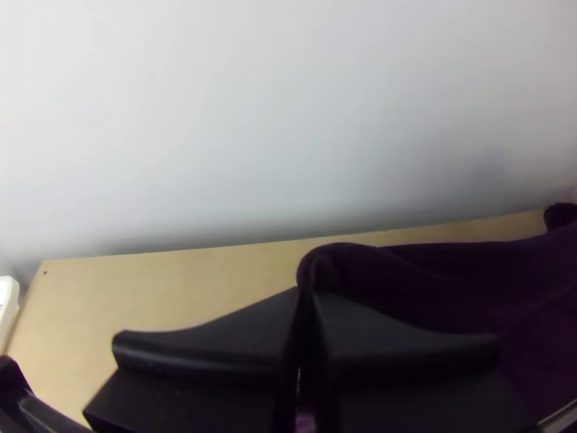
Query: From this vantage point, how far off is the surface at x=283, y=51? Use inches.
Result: 11.5 in
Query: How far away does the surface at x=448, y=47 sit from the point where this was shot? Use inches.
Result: 11.5 in
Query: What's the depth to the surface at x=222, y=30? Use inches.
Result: 10.6 in
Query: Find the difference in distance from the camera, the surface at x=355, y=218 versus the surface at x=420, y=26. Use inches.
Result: 6.7 in
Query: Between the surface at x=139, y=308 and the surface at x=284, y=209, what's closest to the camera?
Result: the surface at x=139, y=308
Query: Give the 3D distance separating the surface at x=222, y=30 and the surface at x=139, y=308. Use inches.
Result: 12.6 in
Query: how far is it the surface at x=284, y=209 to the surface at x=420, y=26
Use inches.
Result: 13.3 in
